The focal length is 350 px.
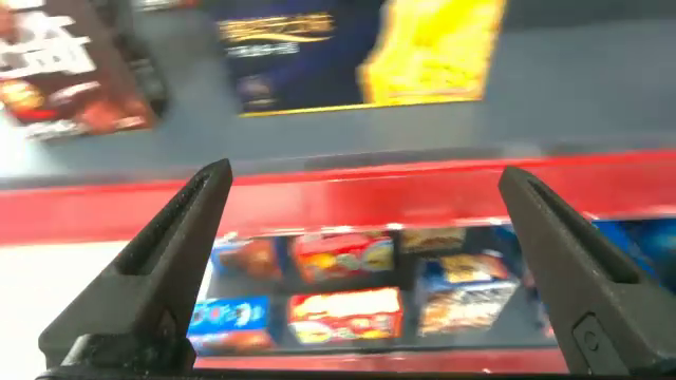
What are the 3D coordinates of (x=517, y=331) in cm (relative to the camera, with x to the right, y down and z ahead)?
(25.8, 19.3, 48.7)

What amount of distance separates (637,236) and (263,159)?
55.2 centimetres

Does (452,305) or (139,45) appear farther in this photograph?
(452,305)

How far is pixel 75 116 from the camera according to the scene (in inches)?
9.28

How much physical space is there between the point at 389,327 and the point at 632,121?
0.365m

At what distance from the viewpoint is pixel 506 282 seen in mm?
393

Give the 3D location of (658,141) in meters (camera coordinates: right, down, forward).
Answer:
(0.192, -0.032, 0.202)

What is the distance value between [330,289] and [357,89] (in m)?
0.390

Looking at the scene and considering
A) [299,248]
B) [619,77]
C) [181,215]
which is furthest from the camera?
[299,248]

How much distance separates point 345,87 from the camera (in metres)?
0.231

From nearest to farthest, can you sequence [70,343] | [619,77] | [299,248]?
[70,343], [619,77], [299,248]

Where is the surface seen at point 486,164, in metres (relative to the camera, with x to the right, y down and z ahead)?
(0.089, -0.019, 0.203)

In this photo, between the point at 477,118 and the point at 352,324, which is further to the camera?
the point at 352,324

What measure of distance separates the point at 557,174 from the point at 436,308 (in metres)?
0.277

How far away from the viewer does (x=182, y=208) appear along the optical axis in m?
0.099

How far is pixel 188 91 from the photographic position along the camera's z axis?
0.277m

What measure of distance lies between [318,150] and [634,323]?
0.179 meters

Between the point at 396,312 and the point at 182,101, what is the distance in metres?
0.353

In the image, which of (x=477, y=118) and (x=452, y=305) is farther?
(x=452, y=305)

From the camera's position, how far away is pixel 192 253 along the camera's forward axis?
0.095 metres

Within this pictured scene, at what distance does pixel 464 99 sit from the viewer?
0.776 ft

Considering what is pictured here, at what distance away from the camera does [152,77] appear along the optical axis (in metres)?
0.246

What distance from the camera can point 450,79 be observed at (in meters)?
0.224
